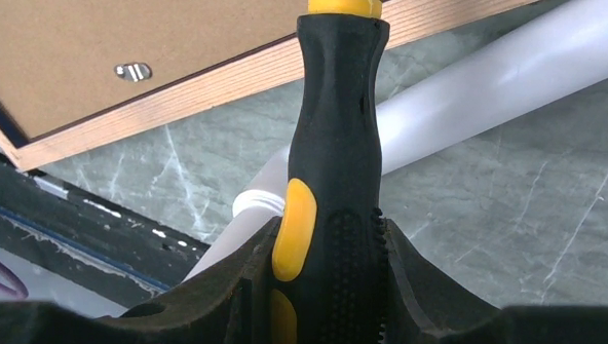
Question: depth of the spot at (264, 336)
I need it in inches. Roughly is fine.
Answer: 4 inches.

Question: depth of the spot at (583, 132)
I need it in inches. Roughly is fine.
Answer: 6 inches.

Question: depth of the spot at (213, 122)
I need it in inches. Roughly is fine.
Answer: 9 inches.

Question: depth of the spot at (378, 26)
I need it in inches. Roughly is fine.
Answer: 4 inches.

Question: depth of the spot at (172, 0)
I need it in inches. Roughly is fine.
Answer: 7 inches.

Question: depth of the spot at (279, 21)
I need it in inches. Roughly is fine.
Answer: 7 inches.

